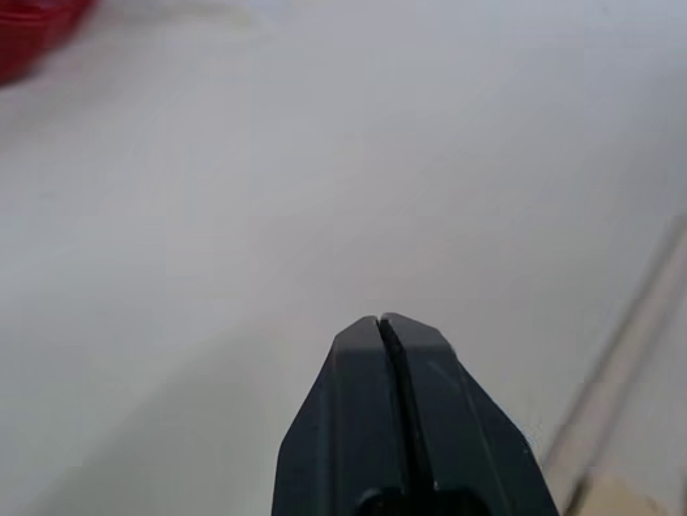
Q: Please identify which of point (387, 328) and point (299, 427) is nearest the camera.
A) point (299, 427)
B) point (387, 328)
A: A
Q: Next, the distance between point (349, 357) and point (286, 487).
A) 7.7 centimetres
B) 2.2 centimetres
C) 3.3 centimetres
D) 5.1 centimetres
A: B
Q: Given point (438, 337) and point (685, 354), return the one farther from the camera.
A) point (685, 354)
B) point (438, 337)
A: A
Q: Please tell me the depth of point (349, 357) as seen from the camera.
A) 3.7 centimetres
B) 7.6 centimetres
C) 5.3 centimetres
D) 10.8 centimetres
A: B
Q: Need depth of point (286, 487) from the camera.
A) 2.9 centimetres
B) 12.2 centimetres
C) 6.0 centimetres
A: C
